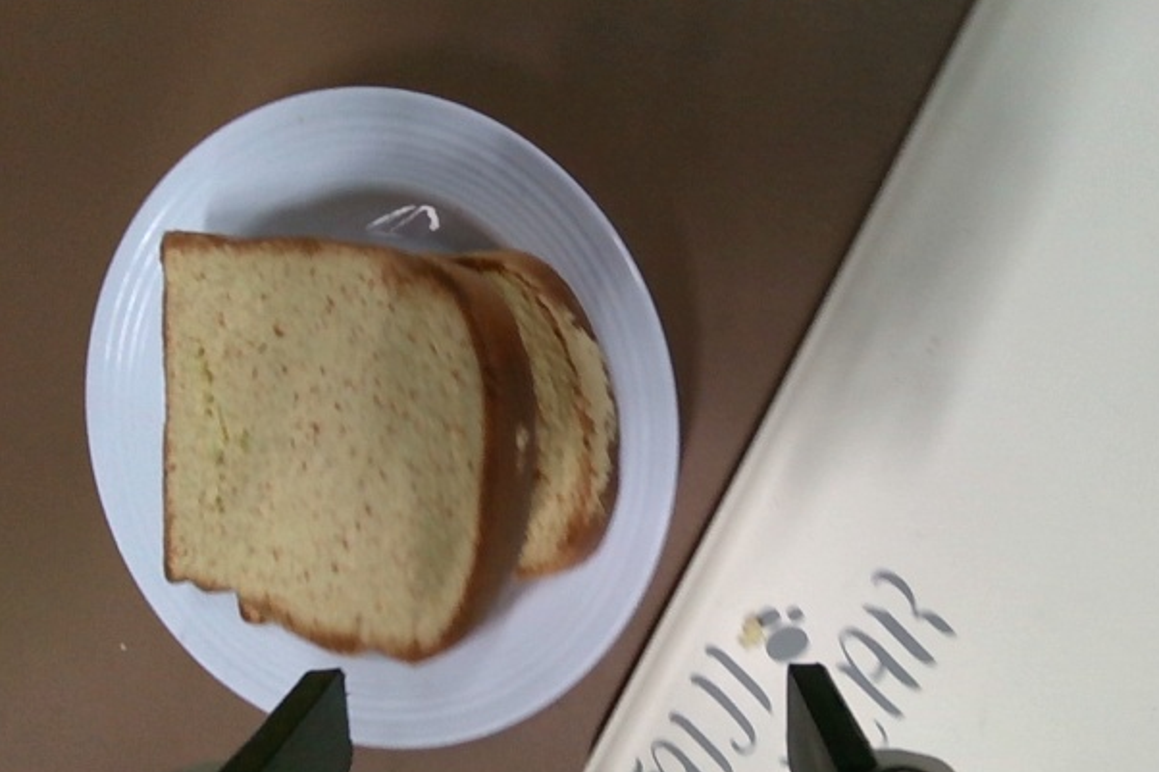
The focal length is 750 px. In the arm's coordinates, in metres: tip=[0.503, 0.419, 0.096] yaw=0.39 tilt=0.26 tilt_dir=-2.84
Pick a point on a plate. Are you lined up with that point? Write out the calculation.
Plate: pixel (389, 166)
Where the gripper would land: (638, 577)
Error right in the picture ≈ -0.081 m
Error up in the picture ≈ 0.131 m
Picture right, in the arm's axes = (cos(yaw), sin(yaw)) = (cos(0.39), sin(0.39)) = (0.925, 0.380)
Picture up, in the arm's axes = (-sin(yaw), cos(yaw)) = (-0.380, 0.925)
Move = error right × picture right + error up × picture up = -0.081 × (0.925, 0.380) + 0.131 × (-0.380, 0.925) = (-0.125, 0.090) m
Target = tip + move = (0.503, 0.419) + (-0.125, 0.090) = (0.378, 0.509) m
Distance to move = √((-0.125)² + 0.090²) = 0.154 m
Lined up (within 0.02 m)? 0.154 ≥ 0.02, so no
